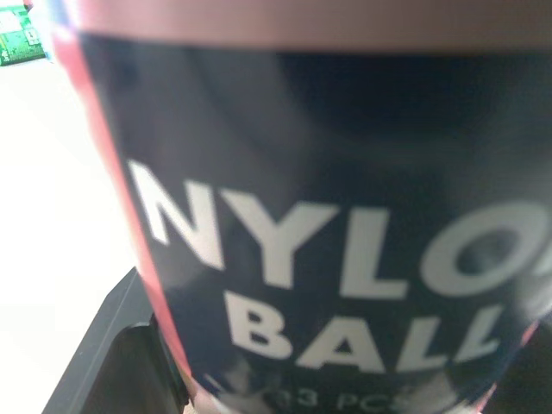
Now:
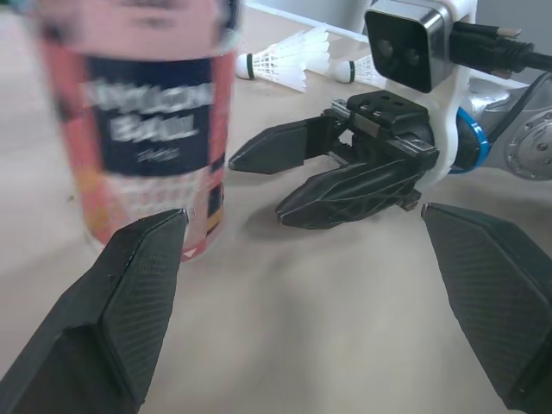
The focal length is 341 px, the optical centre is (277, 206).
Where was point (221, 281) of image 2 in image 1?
out of view
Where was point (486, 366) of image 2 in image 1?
on the gripper
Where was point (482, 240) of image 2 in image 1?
on the gripper
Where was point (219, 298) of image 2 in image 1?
out of view
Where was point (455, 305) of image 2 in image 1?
on the gripper
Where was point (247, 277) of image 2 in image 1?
out of view
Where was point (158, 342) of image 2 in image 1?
on the gripper
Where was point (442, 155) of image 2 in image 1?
out of view
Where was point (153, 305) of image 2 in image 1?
on the gripper
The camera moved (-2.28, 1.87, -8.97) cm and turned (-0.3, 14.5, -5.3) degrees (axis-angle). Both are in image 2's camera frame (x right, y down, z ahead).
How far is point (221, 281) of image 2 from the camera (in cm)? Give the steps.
Same point in image 1: out of view, so can't triangulate
Depth ≈ 15.4 cm
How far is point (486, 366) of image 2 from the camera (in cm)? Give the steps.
Same point in image 1: it moves with the camera, so can't triangulate
Depth ≈ 7.2 cm
